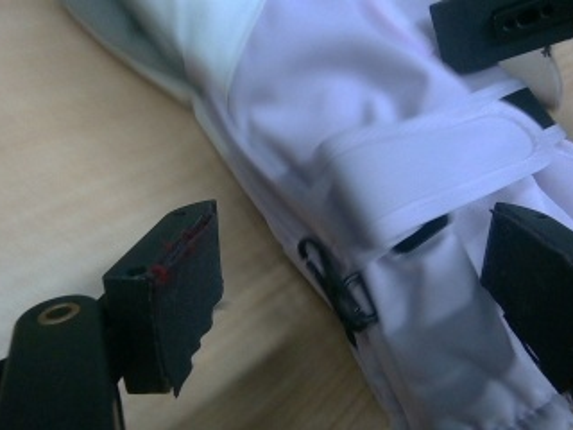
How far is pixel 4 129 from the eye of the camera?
0.14 m

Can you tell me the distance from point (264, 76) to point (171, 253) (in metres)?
0.09

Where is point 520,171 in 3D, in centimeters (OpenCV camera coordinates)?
(6.2, -1.2, 9.7)

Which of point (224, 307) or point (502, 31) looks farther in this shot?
point (224, 307)

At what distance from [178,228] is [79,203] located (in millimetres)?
72

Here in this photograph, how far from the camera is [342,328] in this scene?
0.444 feet

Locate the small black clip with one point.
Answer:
(337, 287)

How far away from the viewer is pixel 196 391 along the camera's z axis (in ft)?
0.39

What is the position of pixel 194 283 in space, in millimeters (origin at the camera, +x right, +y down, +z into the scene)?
(-19, 14, 83)

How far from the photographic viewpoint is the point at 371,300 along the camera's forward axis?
0.323ft

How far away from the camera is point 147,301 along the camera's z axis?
6.7 cm

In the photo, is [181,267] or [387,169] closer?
[181,267]

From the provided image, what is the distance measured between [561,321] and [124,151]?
14.6cm

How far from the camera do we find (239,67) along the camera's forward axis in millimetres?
142

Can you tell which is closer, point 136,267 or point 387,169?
point 136,267

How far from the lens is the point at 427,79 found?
111 mm

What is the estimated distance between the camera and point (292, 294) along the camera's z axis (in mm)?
138

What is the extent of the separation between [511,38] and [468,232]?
0.171ft
